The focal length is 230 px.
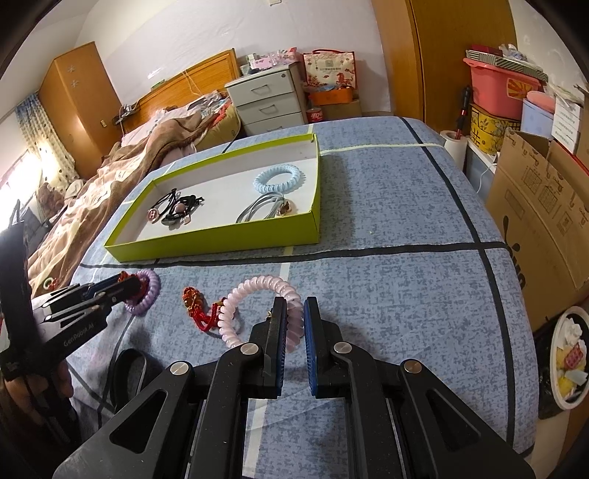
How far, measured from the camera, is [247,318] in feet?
0.49

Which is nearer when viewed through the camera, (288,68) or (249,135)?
(288,68)

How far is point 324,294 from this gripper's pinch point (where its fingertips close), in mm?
27

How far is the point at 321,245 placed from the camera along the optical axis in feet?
0.57

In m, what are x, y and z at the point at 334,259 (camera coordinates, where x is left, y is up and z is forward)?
(-0.030, -0.008, 0.161)

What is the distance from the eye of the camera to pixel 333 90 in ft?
3.92

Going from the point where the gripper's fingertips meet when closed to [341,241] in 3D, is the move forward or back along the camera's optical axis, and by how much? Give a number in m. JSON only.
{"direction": "forward", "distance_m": 0.041}

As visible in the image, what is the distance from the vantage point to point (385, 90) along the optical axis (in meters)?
1.26

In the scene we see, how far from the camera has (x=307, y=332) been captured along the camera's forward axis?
93 mm

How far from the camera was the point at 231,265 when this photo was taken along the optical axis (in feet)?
0.61

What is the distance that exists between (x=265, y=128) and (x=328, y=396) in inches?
56.42

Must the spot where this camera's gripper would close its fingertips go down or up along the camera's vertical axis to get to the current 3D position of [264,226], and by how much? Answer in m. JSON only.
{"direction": "up", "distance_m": 0.052}

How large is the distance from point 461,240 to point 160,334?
25.2 cm

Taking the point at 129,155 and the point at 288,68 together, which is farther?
the point at 129,155

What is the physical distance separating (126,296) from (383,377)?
8.09 inches

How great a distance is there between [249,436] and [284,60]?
166.5 centimetres

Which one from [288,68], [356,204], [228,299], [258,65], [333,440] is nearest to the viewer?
[333,440]

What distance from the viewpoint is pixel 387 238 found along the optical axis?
160 mm

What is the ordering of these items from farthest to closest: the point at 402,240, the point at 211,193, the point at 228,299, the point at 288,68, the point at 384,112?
the point at 384,112 > the point at 288,68 > the point at 211,193 > the point at 402,240 > the point at 228,299

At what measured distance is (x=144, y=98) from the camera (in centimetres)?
142.3

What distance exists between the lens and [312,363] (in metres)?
0.07

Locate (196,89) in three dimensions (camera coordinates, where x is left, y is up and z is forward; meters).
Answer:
(0.762, 1.249, 1.354)

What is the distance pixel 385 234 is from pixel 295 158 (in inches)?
6.38

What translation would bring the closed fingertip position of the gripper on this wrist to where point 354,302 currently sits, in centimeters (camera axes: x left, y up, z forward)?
(-3.7, 0.2, 0.7)

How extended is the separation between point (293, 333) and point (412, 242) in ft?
0.35

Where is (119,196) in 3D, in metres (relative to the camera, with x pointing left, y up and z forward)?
(0.607, 0.179, 0.610)
